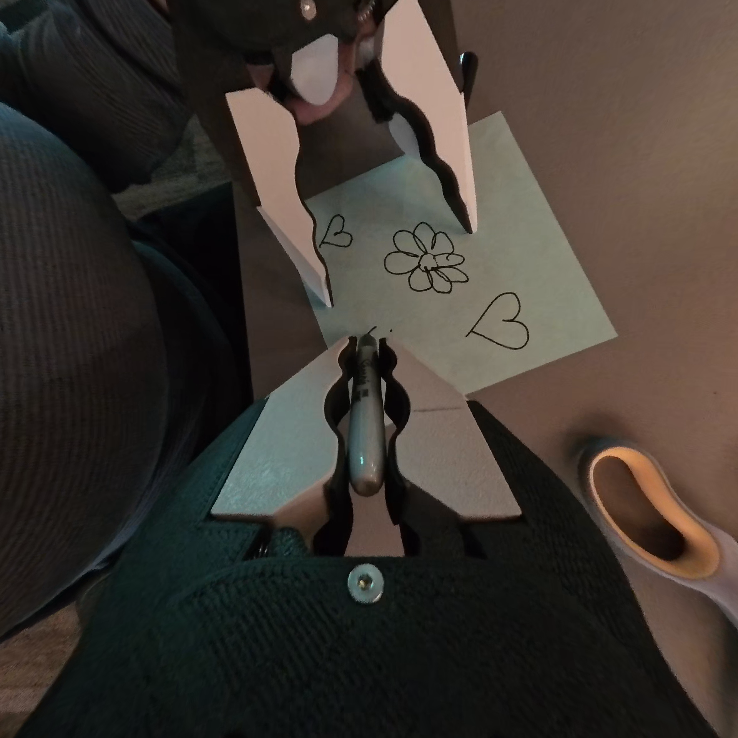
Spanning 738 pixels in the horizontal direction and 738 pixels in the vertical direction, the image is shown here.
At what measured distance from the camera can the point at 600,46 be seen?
0.621 ft

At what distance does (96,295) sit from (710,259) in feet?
1.144

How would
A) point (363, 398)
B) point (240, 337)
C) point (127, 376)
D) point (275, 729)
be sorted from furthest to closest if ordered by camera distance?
point (240, 337) → point (127, 376) → point (363, 398) → point (275, 729)

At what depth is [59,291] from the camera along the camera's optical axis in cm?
16.4

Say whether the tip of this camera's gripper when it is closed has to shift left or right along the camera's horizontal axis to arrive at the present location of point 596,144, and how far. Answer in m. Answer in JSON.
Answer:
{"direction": "right", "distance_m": 0.136}

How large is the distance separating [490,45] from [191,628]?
307 mm

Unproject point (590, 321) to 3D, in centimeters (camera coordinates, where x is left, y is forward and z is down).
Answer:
(-12.6, 17.5, -2.7)

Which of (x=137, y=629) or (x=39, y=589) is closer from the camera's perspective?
(x=137, y=629)

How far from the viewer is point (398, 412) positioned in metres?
0.102

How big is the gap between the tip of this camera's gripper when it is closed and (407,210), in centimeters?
9.9

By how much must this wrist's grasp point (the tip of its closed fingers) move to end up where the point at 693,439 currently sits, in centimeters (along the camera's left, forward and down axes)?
(-17.1, 1.0, 5.1)

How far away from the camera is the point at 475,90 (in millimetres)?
197

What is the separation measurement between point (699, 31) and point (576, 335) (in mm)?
197

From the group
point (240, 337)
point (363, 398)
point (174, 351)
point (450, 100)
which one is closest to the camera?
point (363, 398)

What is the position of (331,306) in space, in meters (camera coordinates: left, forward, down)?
(0.023, 0.192, -0.039)

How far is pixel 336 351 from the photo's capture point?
120 mm

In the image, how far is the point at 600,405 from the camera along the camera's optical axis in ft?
0.559

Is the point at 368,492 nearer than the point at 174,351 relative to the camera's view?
Yes

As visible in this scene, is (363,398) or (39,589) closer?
(363,398)

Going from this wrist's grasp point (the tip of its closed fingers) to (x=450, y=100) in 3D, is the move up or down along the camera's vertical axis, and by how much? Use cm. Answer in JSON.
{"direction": "up", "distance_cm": 11.0}

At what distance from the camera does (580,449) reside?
0.169 m

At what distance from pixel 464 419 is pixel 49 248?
227mm

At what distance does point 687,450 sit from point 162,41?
0.360 metres

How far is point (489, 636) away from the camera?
0.044 metres

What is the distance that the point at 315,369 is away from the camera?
0.110 meters

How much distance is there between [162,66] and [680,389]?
0.345 m

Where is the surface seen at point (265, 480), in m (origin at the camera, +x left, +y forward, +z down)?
(0.024, 0.072, 0.026)
